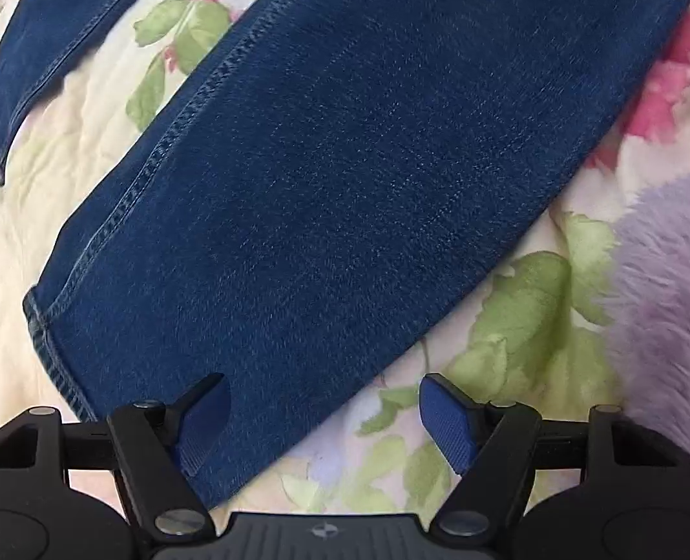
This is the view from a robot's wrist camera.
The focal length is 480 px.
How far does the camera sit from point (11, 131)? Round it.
12 in, roughly.
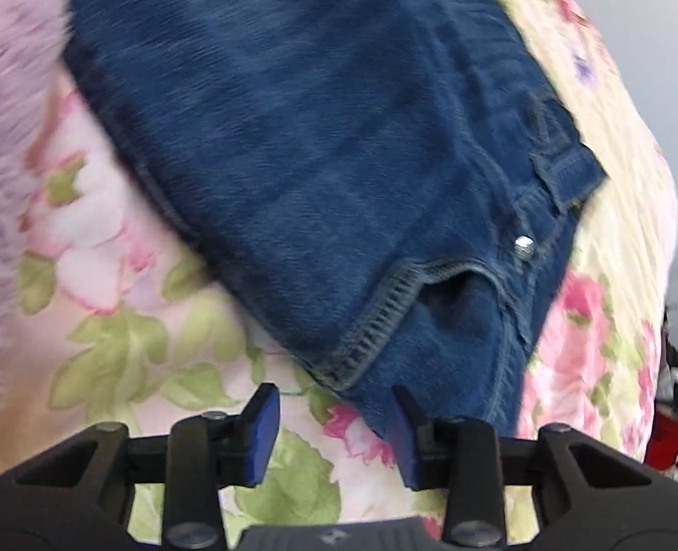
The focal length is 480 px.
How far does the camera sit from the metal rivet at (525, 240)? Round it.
12 in, roughly.
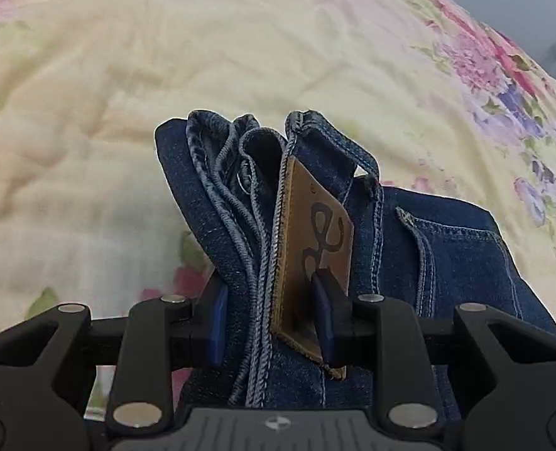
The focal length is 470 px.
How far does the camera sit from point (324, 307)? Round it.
5 in, roughly.
